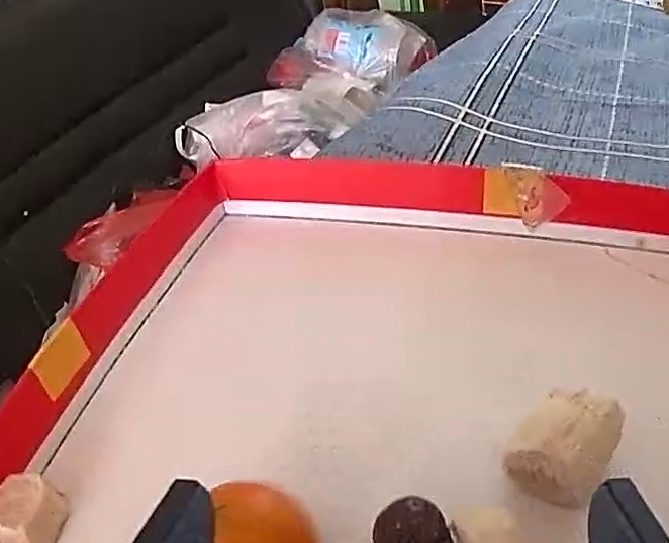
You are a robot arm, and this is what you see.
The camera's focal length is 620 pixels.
Which has the lower depth value, pixel [460, 412] or pixel [470, 22]?
pixel [460, 412]
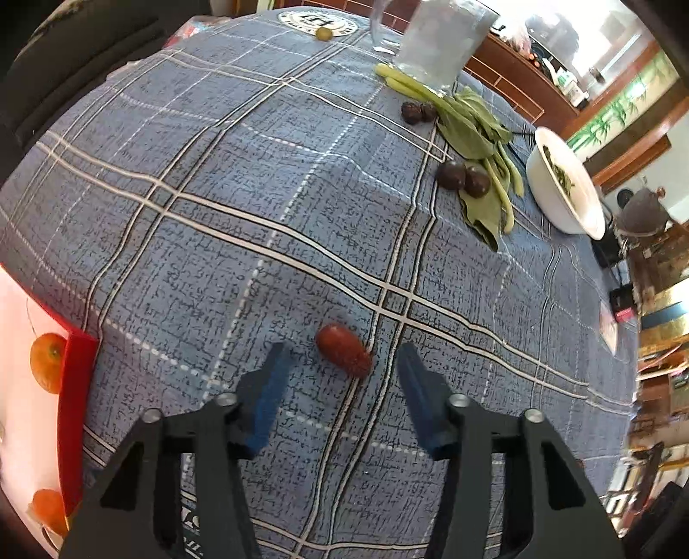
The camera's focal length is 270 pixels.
Which has the lower depth value, pixel [333, 282] or pixel [374, 117]?
pixel [333, 282]
